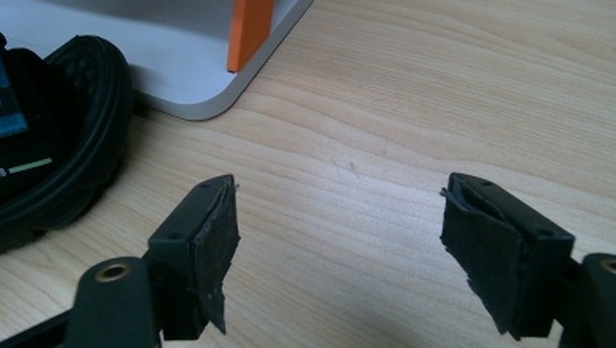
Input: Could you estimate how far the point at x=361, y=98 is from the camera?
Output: By my estimate, the point at x=361, y=98 is 191 millimetres from the camera.
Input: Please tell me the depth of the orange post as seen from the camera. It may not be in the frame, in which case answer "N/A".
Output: In camera coordinates, the orange post has a depth of 182 millimetres.
